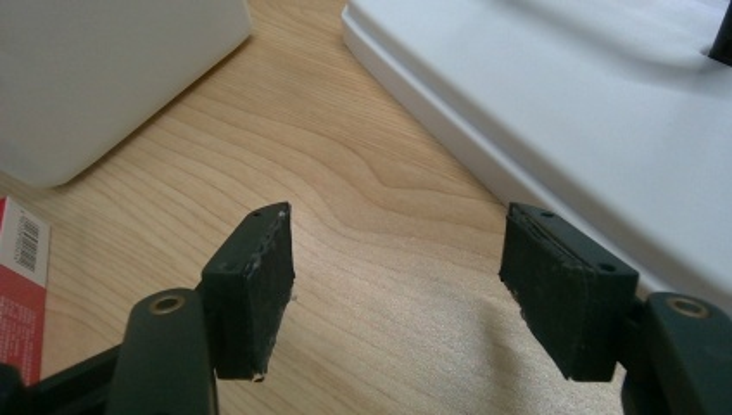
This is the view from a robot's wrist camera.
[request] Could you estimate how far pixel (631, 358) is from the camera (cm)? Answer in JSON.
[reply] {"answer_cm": 6.5}
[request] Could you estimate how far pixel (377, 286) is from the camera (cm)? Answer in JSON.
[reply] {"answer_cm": 13.3}
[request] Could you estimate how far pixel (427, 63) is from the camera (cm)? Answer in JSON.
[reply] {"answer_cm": 16.2}
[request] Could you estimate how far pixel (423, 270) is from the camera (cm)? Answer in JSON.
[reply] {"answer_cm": 13.4}
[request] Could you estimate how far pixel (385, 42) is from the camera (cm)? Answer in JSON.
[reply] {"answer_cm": 18.5}
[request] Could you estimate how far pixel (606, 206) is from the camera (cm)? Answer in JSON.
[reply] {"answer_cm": 11.1}
